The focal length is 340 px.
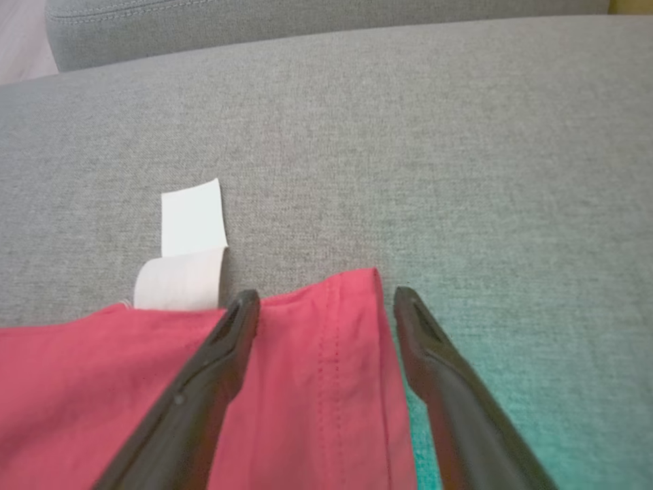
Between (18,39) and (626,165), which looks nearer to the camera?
(626,165)

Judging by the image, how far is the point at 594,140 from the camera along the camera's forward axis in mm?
135

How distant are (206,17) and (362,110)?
229 mm

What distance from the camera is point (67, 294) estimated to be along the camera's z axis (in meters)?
0.123

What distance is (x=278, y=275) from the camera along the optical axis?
0.118 m

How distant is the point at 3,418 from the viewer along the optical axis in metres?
0.092

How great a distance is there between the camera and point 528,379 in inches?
3.79

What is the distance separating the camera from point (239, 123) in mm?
158

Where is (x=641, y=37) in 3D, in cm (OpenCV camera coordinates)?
(16.2, -10.8, 17.4)

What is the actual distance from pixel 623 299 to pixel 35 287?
0.690ft

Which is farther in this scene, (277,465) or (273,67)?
(273,67)

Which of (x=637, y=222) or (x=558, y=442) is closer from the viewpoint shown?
(x=558, y=442)

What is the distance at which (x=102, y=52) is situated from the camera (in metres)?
0.318

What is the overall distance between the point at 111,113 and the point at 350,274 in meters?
0.157

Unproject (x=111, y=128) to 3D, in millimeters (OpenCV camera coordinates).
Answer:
(-107, -58, 168)

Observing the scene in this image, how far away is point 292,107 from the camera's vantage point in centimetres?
16.0

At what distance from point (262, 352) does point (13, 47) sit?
1.333m

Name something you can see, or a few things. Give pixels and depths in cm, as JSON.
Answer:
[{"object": "red cloth", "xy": [56, 395], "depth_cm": 9.4}, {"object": "tag", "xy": [190, 252], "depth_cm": 12.5}]
